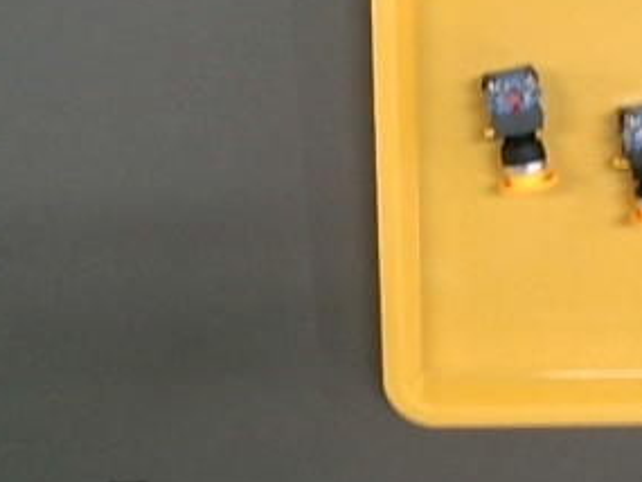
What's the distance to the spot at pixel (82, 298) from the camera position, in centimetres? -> The depth is 65.0 centimetres.
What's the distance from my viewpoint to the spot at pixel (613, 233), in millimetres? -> That's 580 millimetres.
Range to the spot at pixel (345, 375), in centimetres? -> Somewhere near 64.2 centimetres.
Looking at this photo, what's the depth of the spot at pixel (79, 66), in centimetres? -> Somewhere near 59.6 centimetres.
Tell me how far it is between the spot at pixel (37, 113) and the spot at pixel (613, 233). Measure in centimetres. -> Estimated: 39.8 centimetres.
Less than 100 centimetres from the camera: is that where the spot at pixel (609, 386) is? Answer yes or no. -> yes
